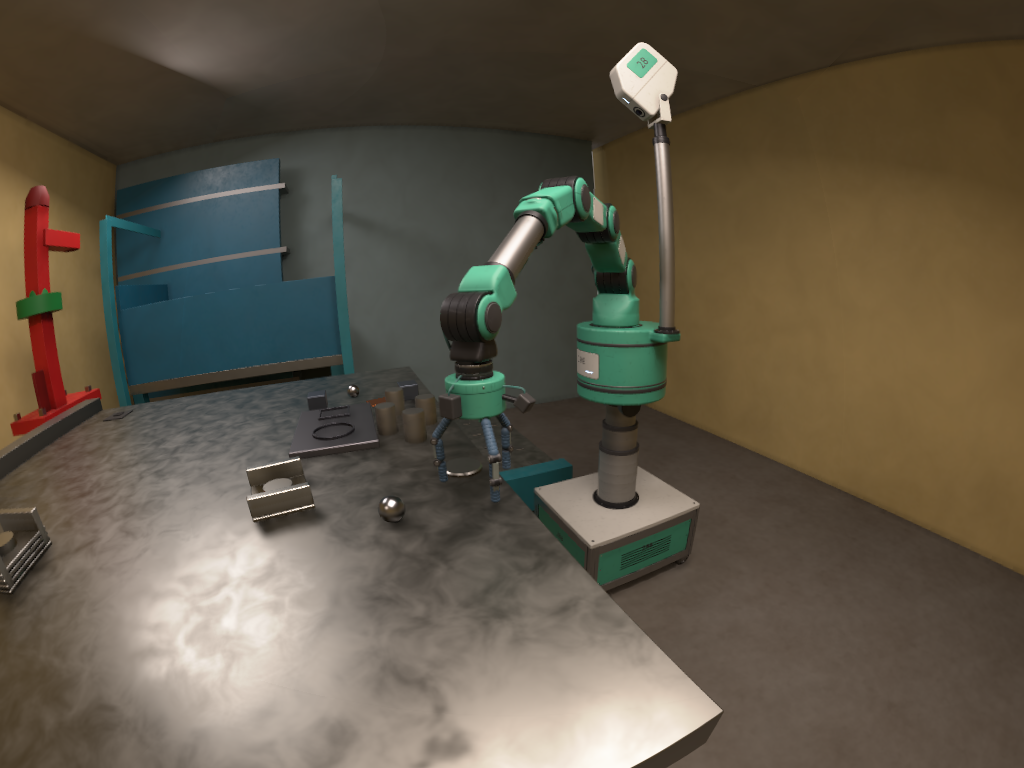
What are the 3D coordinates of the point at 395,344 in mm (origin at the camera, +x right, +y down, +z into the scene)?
(-976, -331, 3440)

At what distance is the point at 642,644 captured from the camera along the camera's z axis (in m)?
0.379

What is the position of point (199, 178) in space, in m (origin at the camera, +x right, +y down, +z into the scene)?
(-2.366, -1.556, 2.317)

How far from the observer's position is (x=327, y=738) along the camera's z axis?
0.262 metres

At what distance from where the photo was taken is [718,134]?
2.476m

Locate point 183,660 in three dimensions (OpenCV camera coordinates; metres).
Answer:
(-0.379, 0.319, 0.307)

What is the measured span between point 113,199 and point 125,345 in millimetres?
1691

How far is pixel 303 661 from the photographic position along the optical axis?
0.351 meters

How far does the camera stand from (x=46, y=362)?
105.6 cm

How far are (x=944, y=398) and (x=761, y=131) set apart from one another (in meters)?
2.007

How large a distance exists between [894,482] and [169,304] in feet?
14.011

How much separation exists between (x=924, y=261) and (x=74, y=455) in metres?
3.651

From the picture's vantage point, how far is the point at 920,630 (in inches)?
34.93

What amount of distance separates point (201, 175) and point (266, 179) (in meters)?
0.559

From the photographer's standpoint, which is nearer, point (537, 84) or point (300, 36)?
point (300, 36)

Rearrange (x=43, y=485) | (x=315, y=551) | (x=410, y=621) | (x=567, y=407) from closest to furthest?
(x=410, y=621) < (x=315, y=551) < (x=43, y=485) < (x=567, y=407)

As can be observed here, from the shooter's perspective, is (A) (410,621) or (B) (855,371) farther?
(B) (855,371)

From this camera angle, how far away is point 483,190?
3.413 m

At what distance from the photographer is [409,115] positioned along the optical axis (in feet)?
9.231

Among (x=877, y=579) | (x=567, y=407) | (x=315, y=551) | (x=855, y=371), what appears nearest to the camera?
(x=315, y=551)

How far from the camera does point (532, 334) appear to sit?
12.777 feet

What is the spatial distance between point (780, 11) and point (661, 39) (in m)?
0.707

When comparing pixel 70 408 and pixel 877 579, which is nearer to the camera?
pixel 70 408
